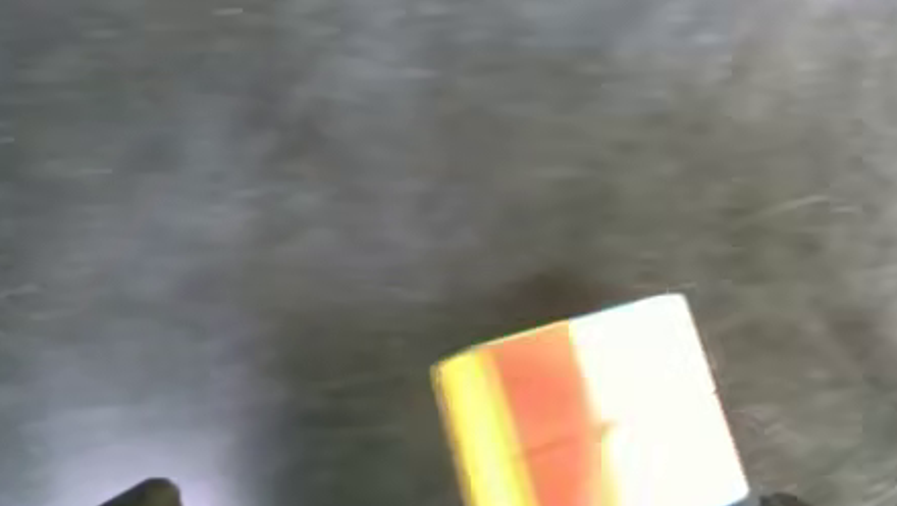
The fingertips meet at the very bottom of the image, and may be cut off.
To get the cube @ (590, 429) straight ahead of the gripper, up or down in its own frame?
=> It's down in the gripper's frame.
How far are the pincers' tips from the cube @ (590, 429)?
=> The gap is 5.9 cm.
